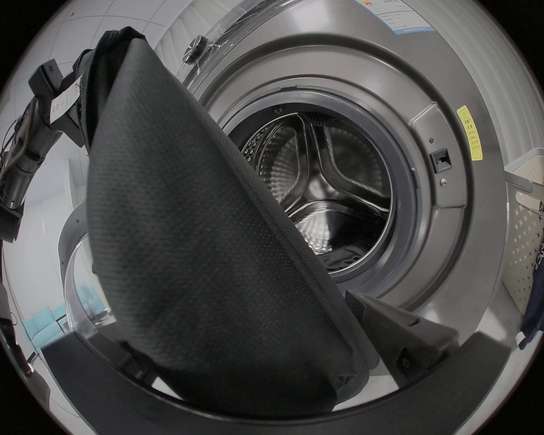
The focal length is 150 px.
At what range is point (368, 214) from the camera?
0.39 m

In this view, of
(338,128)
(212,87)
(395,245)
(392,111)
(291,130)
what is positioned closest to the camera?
(392,111)

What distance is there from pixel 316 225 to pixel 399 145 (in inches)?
15.72

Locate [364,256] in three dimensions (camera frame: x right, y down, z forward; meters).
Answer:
(0.157, 0.068, 0.223)

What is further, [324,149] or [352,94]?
[324,149]

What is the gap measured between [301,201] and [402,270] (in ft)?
1.20

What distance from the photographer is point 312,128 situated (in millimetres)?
389

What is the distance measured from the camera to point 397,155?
4.19 inches

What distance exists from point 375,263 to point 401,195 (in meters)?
0.11

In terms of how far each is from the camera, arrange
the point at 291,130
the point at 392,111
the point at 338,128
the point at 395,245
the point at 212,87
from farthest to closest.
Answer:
the point at 291,130 → the point at 338,128 → the point at 212,87 → the point at 395,245 → the point at 392,111

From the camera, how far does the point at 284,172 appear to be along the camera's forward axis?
48.5 centimetres

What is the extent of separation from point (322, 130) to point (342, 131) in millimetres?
58

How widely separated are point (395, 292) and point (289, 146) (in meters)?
0.47

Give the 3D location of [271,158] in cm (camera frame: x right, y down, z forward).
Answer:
(-0.6, -20.8, 50.2)

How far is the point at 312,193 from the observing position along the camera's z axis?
445mm

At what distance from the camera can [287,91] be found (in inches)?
5.27

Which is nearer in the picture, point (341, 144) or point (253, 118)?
point (253, 118)

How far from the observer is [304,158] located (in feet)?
1.38

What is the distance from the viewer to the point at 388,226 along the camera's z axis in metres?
0.18

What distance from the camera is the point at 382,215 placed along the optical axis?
1.213 feet

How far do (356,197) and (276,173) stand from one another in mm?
273

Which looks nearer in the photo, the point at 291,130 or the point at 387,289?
the point at 387,289

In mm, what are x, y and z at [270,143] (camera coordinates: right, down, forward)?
(-7, -256, 479)
